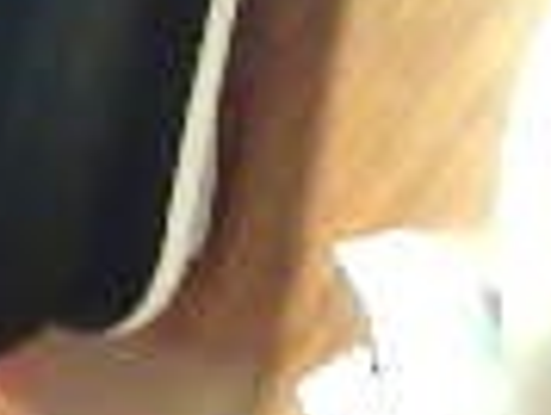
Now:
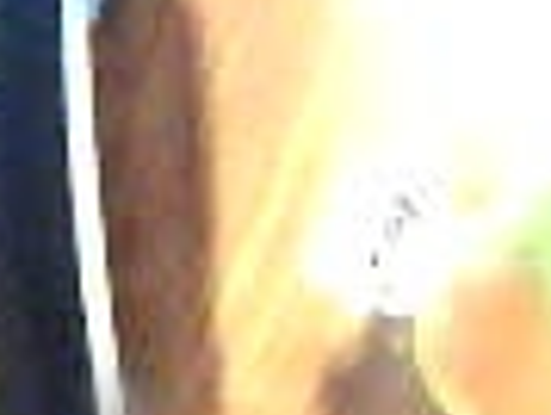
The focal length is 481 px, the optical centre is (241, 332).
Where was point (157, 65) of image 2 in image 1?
out of view
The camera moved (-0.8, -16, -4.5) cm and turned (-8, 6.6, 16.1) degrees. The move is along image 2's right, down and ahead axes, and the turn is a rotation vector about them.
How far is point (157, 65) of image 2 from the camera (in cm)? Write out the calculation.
In image 1: out of view, so can't triangulate
Depth by eye ~ 11.3 cm
